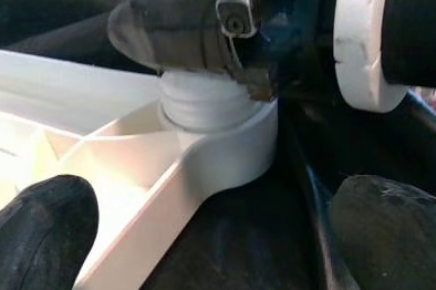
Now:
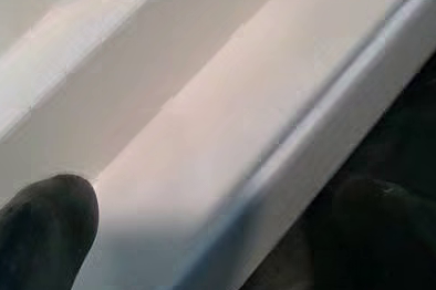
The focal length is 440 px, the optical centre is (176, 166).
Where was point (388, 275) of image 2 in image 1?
on the gripper
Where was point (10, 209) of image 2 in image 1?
on the gripper
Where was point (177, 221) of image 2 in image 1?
out of view
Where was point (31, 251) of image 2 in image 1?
on the gripper
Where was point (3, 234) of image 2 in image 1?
on the gripper
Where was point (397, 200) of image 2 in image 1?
on the gripper
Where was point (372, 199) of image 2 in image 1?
on the gripper
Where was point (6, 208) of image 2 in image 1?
on the gripper
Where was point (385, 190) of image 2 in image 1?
on the gripper
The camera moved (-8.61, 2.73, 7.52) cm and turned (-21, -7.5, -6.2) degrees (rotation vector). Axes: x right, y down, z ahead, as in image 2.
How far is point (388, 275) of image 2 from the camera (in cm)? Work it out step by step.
Same point in image 1: it moves with the camera, so can't triangulate
Estimated depth ≈ 8.2 cm
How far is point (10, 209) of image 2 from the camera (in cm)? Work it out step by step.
Same point in image 1: it moves with the camera, so can't triangulate
Estimated depth ≈ 7.3 cm
